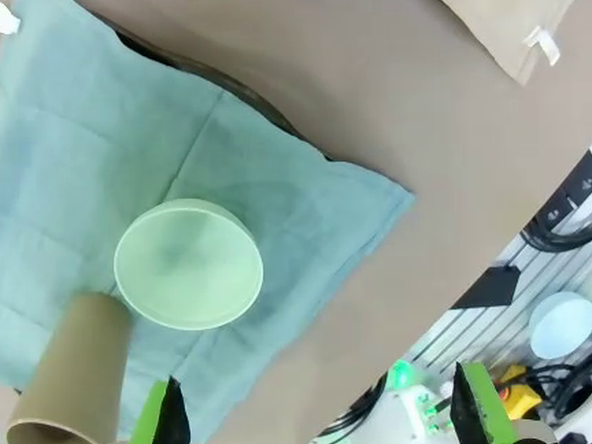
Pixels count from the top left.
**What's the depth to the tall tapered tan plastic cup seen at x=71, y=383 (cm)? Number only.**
32.6

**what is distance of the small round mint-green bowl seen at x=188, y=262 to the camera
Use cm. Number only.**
37.9

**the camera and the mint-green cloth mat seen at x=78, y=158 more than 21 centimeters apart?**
Yep.

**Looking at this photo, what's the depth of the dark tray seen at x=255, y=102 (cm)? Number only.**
34.4

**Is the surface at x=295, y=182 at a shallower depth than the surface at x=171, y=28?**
Nope.

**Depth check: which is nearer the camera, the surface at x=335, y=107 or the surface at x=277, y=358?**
surface at x=335, y=107

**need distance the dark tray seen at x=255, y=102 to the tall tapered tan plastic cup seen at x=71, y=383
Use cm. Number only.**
24.4

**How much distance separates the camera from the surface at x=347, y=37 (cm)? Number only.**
34.5

